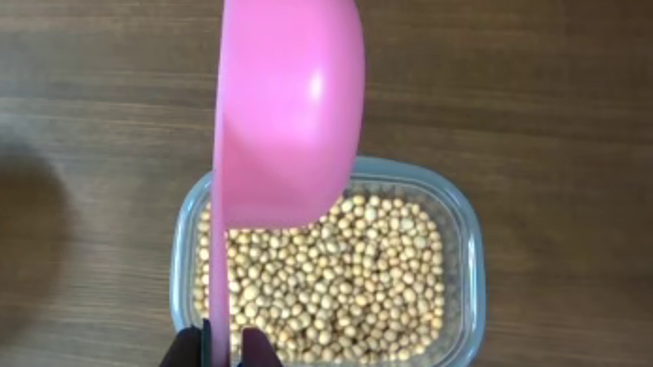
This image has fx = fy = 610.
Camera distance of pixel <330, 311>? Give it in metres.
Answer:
0.345 metres
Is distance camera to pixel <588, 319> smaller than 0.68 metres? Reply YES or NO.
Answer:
YES
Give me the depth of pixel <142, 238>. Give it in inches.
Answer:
15.5 inches
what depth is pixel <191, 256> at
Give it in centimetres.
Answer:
32.6 centimetres
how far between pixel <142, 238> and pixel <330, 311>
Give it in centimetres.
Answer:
13.6 centimetres
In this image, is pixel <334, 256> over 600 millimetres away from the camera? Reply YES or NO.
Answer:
NO
